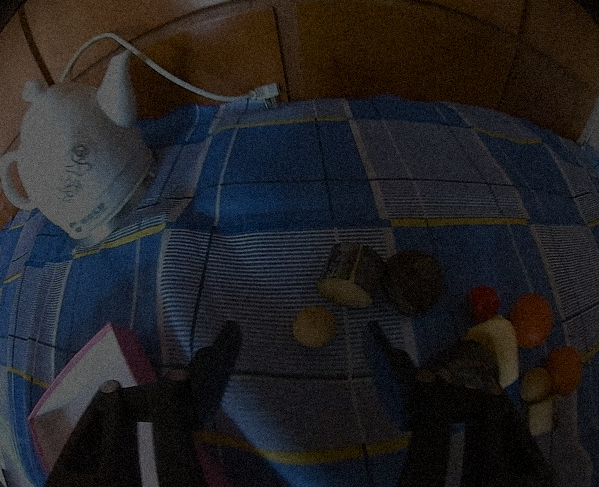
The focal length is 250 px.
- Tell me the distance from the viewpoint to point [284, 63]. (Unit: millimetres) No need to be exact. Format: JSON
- {"estimate_mm": 278}
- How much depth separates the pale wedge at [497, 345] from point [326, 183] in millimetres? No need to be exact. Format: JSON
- {"estimate_mm": 110}
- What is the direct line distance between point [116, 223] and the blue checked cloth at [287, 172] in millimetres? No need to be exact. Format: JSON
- {"estimate_mm": 188}
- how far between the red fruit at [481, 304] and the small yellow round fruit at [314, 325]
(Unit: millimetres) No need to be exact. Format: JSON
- {"estimate_mm": 112}
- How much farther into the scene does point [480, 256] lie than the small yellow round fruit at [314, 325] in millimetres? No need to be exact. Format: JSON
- {"estimate_mm": 31}
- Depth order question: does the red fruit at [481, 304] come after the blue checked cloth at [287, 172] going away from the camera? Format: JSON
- {"estimate": false}
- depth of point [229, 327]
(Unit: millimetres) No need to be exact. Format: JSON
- {"estimate_mm": 102}
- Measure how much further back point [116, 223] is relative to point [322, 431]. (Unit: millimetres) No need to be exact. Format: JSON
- {"estimate_mm": 113}
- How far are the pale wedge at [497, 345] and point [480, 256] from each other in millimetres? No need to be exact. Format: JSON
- {"estimate_mm": 87}
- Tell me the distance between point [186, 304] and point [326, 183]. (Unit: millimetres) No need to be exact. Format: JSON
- {"estimate_mm": 147}
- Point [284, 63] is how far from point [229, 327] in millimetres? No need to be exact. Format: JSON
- {"estimate_mm": 336}
